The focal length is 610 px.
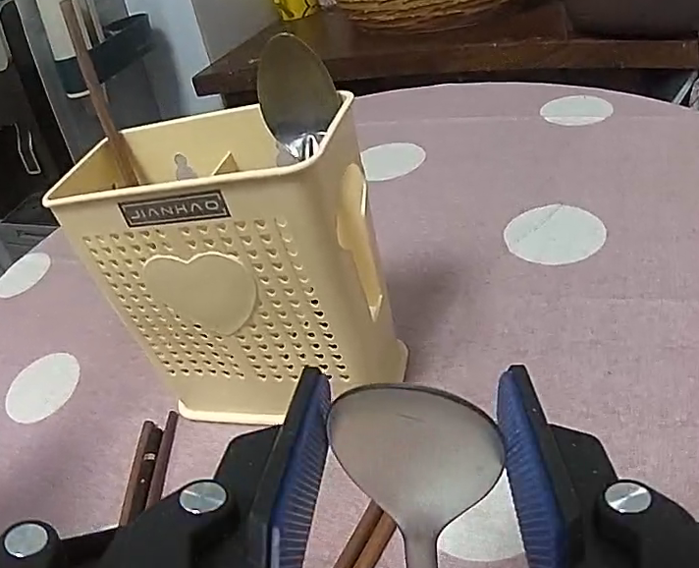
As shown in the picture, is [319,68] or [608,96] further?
[608,96]

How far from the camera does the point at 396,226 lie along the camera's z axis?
1.466 ft

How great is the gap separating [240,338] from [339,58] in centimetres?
65.0

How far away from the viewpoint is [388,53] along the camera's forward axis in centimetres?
79.6

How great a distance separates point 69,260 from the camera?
0.54 meters

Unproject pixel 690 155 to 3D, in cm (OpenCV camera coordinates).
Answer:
(27.3, -10.0, 42.2)

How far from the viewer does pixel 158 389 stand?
37.1 cm

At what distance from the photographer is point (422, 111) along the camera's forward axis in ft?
1.97

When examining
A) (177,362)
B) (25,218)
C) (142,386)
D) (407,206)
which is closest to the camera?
(177,362)

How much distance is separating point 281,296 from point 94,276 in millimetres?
99

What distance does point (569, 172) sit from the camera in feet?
1.47

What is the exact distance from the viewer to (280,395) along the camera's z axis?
1.014 feet

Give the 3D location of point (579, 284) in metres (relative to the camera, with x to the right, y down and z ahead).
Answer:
(0.139, 0.002, 0.348)

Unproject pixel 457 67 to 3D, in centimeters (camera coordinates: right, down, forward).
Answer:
(14.3, -29.0, 76.5)

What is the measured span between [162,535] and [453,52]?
2.554ft

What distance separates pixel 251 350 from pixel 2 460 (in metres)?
0.22

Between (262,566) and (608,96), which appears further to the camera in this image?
(608,96)

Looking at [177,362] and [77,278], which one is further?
[77,278]

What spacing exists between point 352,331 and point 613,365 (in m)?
0.14

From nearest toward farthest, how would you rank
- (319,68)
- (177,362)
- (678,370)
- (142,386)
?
(319,68), (678,370), (177,362), (142,386)

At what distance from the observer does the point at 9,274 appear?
1.818 ft

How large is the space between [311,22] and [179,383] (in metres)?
0.92

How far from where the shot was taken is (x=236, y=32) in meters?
1.05
